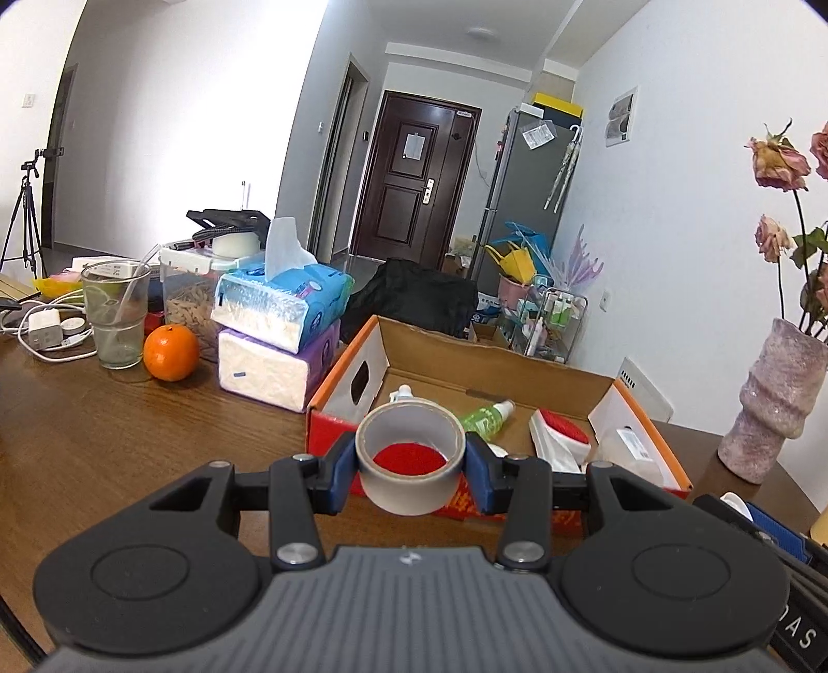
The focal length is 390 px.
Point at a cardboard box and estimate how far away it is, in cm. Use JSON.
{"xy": [461, 375], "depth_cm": 47.7}
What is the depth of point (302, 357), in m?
0.35
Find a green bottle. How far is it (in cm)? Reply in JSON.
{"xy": [484, 421], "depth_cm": 36.9}
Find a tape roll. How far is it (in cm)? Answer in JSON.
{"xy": [420, 421], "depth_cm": 15.7}
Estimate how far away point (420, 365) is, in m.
0.48
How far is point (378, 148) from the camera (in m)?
4.16
